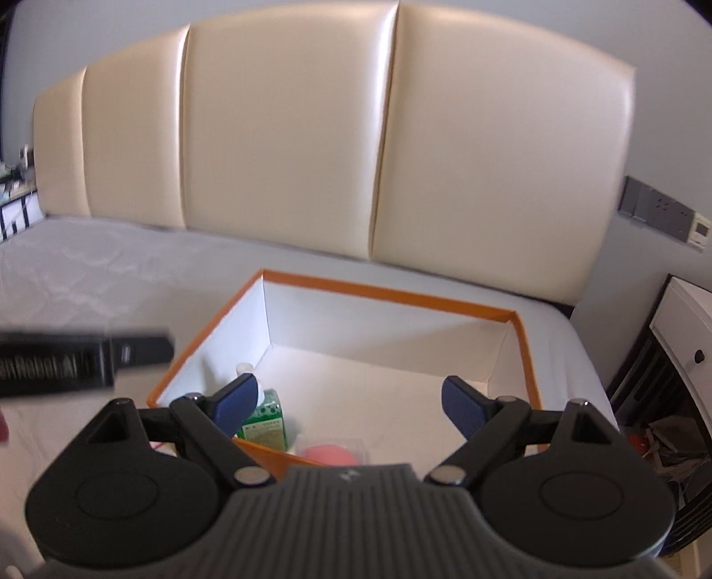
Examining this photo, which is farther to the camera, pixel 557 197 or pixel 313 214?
pixel 313 214

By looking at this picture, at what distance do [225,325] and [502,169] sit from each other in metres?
0.478

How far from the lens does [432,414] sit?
13.52 inches

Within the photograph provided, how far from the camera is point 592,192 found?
0.448 metres

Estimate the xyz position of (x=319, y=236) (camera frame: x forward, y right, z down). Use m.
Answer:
(0.645, -0.068, -0.130)

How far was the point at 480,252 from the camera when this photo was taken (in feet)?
1.872

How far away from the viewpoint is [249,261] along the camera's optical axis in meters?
0.630

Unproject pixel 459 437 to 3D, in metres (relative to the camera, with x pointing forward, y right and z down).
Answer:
(0.317, 0.111, 0.140)

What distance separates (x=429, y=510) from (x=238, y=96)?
0.698 metres

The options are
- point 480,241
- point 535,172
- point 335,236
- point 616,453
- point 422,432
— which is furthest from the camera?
point 335,236

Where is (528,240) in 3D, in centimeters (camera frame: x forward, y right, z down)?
(53.1, 31.3, -11.1)

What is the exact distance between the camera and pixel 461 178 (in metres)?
0.515

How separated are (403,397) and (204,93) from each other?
26.74 inches

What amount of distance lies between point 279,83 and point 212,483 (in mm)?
642

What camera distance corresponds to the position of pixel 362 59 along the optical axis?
1.492ft

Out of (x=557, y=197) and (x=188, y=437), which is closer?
(x=188, y=437)

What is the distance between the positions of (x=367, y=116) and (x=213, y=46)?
1.224 ft

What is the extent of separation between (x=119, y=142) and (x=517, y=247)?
983 mm

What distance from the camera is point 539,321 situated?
534 millimetres

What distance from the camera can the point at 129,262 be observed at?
60.2 centimetres

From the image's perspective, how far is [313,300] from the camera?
0.369m

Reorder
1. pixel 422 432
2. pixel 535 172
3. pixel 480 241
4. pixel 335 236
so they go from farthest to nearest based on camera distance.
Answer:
pixel 335 236, pixel 480 241, pixel 535 172, pixel 422 432

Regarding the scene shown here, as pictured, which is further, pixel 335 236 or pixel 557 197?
pixel 335 236
